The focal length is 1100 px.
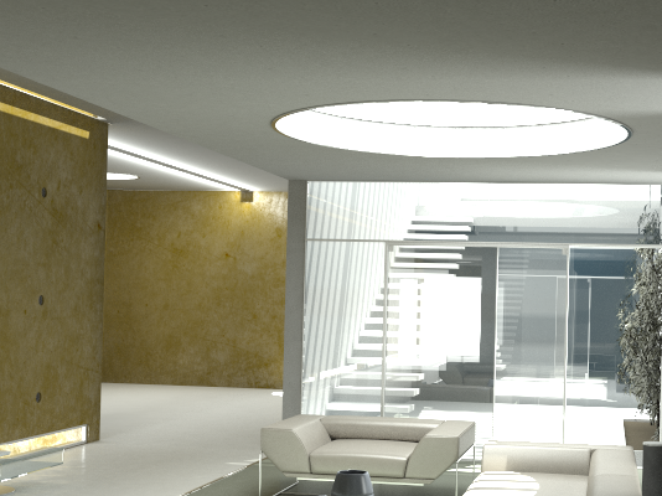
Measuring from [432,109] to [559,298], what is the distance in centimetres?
289

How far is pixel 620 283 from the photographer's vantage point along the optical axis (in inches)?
634

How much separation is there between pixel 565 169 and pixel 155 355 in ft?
36.5

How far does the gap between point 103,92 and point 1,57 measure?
0.91m

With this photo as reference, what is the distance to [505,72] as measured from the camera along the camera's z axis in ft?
18.2

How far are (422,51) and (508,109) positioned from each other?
3107 mm

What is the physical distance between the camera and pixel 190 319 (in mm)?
18863

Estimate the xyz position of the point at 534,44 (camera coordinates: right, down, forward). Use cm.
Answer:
(91, -92, 491)

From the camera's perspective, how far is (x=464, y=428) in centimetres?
822

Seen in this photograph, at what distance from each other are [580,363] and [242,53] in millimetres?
11872

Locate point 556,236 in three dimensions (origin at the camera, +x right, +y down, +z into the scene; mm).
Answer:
(2150, -116, 10381)

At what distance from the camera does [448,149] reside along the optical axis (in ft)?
28.8

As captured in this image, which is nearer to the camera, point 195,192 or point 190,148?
point 190,148

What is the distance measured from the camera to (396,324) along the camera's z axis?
10689mm

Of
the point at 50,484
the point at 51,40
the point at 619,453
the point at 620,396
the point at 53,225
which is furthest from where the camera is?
the point at 620,396

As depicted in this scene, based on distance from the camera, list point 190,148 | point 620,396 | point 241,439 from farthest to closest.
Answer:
1. point 620,396
2. point 190,148
3. point 241,439

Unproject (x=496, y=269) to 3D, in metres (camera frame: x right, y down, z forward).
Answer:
(1.59, 0.21, 10.47)

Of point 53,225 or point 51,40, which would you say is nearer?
point 51,40

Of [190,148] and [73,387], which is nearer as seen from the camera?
[73,387]

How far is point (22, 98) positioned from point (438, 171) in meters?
3.75

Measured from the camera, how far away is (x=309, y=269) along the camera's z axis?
1097cm

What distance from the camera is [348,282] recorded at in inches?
428

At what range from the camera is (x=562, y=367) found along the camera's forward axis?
10262mm
